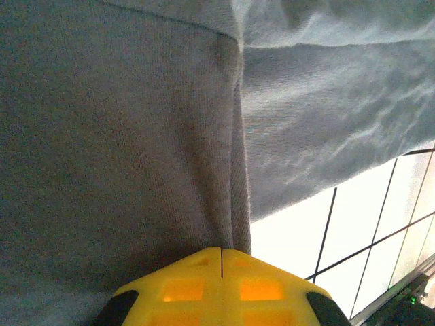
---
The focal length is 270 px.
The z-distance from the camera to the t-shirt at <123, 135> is 0.091 meters.
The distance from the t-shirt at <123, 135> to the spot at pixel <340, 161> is 0.159 meters.
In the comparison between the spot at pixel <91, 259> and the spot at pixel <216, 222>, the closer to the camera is the spot at pixel <91, 259>.
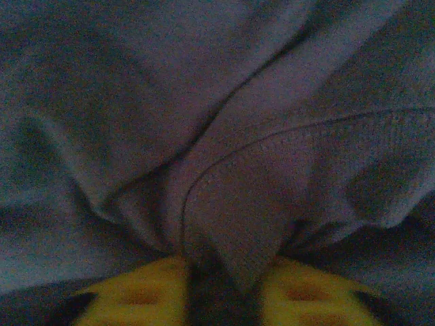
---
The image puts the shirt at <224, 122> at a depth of 0.086 meters.
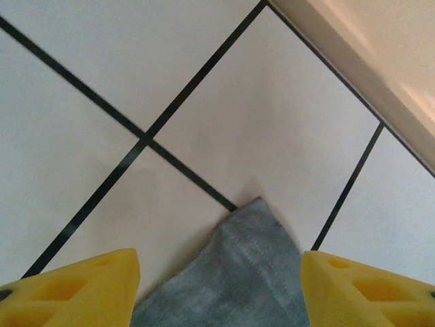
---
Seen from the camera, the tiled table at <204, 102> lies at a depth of 0.127 meters.
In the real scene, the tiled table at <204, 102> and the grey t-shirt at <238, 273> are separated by 0.080 meters, point to point.
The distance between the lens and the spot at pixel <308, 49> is 0.149 meters.
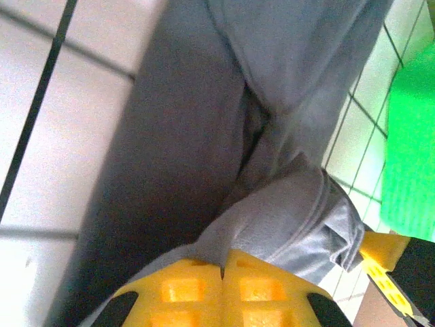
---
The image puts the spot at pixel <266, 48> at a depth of 0.209 meters.
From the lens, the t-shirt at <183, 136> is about 0.189 meters away.
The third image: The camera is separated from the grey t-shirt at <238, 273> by 0.123 meters.
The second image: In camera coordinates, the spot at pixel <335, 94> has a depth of 0.080 meters.
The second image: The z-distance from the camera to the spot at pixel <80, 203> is 0.109 meters.
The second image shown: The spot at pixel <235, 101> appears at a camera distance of 0.086 meters.
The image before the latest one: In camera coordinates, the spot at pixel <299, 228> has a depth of 0.136 meters.
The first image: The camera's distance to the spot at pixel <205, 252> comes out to 0.086 meters.
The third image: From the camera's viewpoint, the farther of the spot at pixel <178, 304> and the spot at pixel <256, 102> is the spot at pixel <256, 102>.
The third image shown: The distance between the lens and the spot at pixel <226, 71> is 0.132 meters.
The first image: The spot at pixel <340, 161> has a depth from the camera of 0.194 meters.
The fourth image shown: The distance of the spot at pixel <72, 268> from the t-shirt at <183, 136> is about 0.109 meters.
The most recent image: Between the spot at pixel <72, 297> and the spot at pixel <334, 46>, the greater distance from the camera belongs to the spot at pixel <334, 46>.
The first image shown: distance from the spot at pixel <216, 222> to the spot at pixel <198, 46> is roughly 0.069 meters
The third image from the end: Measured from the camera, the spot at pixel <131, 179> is 0.098 meters away.
